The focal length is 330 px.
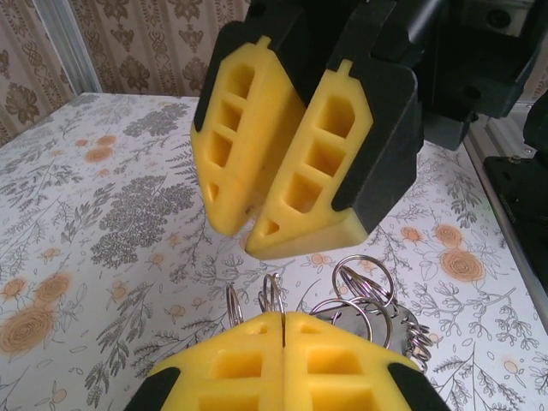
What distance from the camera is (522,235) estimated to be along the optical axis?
0.340m

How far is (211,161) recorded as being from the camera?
11.5 centimetres

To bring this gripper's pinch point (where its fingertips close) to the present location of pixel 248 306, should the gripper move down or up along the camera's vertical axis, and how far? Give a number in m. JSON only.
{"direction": "down", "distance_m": 0.055}

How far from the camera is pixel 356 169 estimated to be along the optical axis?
3.46 inches

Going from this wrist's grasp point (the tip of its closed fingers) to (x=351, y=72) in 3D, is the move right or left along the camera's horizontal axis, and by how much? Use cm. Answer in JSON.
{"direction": "right", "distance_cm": 1.8}

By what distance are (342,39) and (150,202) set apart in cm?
36.5

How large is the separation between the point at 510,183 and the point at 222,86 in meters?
0.418

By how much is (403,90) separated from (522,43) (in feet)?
0.125

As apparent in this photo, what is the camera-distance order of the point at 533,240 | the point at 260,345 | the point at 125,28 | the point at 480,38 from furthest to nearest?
the point at 125,28 → the point at 533,240 → the point at 480,38 → the point at 260,345

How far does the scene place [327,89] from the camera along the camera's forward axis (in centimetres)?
9.2

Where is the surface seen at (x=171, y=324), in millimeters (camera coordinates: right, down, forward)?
(-91, 102, 286)

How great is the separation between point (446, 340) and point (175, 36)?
65.1cm

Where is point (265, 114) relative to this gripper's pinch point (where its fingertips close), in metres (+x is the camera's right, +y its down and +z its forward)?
(-0.006, -0.064, 0.015)

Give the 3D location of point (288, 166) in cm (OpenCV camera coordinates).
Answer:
(0.4, -1.2, 9.9)

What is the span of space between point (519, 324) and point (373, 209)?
0.262m

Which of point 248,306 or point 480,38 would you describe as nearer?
point 480,38

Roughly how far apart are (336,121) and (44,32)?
2.489 ft

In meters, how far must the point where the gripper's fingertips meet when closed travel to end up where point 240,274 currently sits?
0.235

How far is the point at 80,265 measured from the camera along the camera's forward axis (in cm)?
33.7

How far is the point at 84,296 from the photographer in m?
0.309

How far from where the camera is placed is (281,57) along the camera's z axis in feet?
0.341

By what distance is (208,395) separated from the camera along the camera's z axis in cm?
5.8

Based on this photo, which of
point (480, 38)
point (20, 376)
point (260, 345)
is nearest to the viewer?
point (260, 345)

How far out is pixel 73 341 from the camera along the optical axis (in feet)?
0.907

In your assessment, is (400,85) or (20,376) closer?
(400,85)

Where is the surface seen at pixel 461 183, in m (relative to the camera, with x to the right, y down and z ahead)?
(0.232, -0.028, 0.417)

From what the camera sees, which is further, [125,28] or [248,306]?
[125,28]
